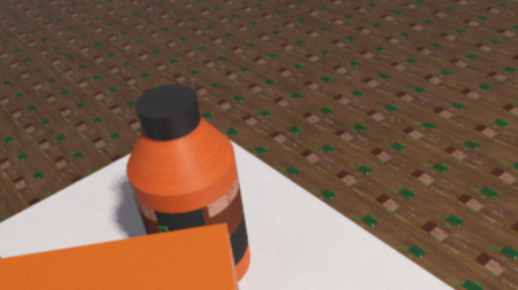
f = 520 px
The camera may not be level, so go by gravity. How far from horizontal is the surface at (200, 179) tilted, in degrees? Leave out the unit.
56
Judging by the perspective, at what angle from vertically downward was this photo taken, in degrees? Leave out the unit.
53
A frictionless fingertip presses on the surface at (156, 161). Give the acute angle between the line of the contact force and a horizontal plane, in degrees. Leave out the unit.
34
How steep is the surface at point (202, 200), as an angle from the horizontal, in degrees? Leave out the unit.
90
